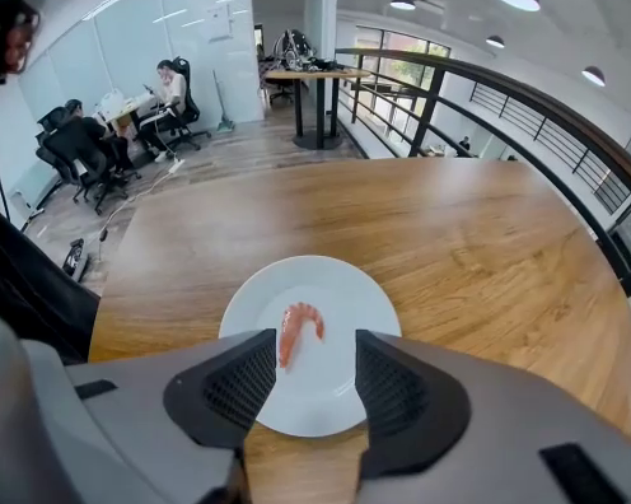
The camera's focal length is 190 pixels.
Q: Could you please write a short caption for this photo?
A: A gripper reaches toward a shrimp on a white plate in an office.
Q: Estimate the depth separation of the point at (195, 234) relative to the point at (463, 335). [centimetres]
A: 7.1 cm
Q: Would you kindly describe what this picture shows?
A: A two-fingered gripper is held over a round plate with a single piece of food on a wooden table, with people sitting at a desk and a black railing in the background.
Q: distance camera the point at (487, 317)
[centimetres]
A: 15.4 cm
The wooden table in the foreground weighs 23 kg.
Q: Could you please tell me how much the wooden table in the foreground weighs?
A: 23 kg
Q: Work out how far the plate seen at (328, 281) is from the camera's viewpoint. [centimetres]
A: 17.4 cm
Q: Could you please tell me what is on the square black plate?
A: The plate is actually round and white, and it holds what looks like a shrimp.
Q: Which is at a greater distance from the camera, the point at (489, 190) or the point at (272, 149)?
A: the point at (272, 149)
